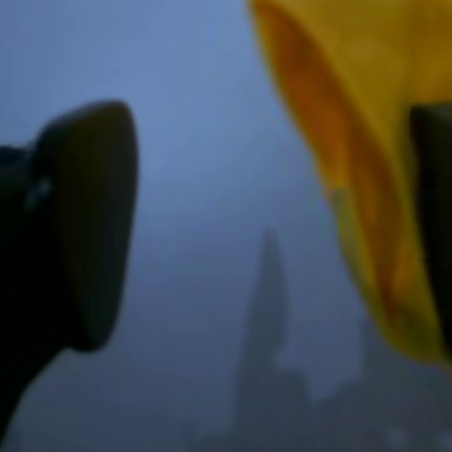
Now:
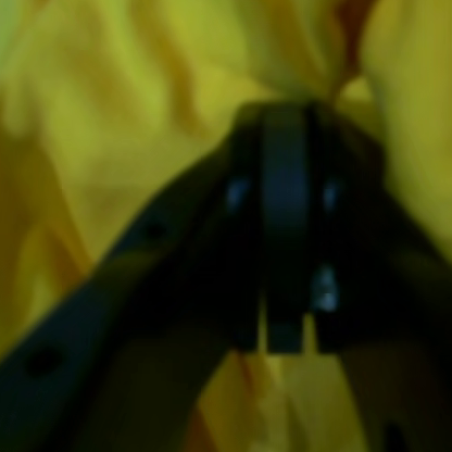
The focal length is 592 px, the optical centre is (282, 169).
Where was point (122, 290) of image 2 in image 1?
on the gripper
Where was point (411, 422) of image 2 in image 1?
on the gripper
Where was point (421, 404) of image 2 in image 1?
on the gripper
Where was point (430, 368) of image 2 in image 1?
on the gripper
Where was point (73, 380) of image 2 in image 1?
on the gripper
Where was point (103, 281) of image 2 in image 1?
on the gripper
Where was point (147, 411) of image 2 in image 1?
on the gripper
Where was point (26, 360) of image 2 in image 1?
on the gripper
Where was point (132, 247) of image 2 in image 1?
on the gripper
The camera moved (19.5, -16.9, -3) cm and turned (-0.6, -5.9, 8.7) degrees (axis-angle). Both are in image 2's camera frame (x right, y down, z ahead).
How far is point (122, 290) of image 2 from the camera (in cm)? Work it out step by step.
Same point in image 1: it moves with the camera, so can't triangulate
Estimated depth ≈ 7.3 cm
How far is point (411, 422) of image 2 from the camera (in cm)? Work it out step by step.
Same point in image 1: it moves with the camera, so can't triangulate
Estimated depth ≈ 7.5 cm
